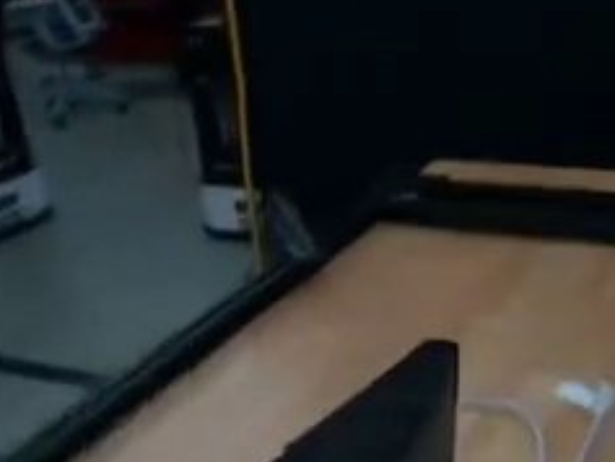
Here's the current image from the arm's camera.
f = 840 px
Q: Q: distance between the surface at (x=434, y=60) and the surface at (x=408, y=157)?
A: About 0.18m
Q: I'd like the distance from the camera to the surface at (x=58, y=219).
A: About 3.77m
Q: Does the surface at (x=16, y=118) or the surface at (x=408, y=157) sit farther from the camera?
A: The surface at (x=16, y=118)
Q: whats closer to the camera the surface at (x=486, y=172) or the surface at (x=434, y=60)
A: The surface at (x=486, y=172)
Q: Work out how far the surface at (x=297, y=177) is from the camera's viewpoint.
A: About 1.60m
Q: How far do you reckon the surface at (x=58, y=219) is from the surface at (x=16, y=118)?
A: About 0.43m
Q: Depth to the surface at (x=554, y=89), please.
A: About 1.16m
